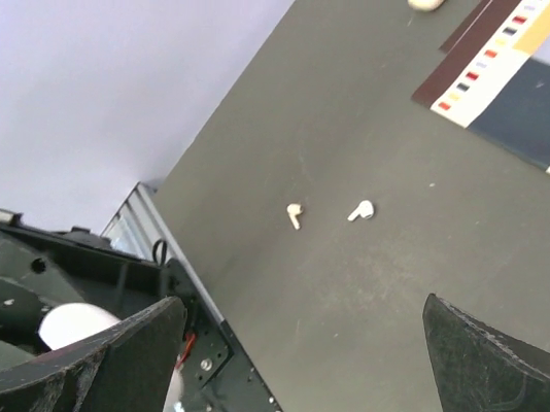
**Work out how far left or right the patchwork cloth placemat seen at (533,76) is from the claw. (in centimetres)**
Right: 21.6cm.

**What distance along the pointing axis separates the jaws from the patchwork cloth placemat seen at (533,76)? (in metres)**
About 0.294m.

